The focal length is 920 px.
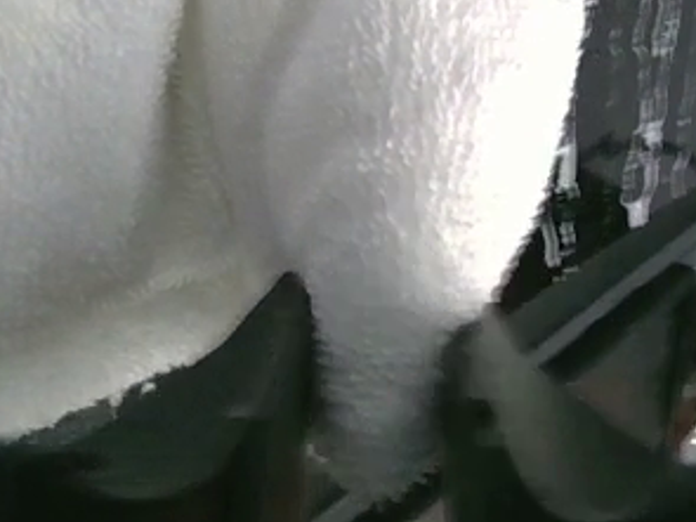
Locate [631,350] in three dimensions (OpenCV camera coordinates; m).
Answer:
(0.110, 0.034, 0.355)

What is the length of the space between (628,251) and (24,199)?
0.28 metres

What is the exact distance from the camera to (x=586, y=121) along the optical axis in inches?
10.94

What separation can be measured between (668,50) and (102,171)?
0.777 feet

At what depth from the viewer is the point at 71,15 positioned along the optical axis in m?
0.13

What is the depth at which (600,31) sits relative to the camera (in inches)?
10.58

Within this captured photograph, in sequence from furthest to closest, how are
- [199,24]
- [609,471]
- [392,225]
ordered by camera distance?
[199,24], [392,225], [609,471]

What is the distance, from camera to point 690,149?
355mm

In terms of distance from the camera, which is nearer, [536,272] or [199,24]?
[199,24]

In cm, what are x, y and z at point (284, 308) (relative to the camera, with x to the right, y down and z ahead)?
(-0.8, 0.6, 11.6)

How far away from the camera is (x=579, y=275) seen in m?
0.32

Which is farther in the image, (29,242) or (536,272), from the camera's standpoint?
(536,272)

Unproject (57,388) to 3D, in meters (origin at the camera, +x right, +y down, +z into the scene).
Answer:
(-0.048, 0.021, 0.155)

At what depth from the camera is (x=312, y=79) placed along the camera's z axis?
0.12m

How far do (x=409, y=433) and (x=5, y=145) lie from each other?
0.07 m

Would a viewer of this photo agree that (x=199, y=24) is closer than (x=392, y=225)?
No

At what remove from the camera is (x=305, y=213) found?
0.12m

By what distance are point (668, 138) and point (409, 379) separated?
0.825ft

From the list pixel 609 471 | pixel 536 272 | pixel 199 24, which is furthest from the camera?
pixel 536 272

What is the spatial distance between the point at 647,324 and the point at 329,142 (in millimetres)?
277

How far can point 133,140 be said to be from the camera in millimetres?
139

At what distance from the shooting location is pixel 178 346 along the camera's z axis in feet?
0.53
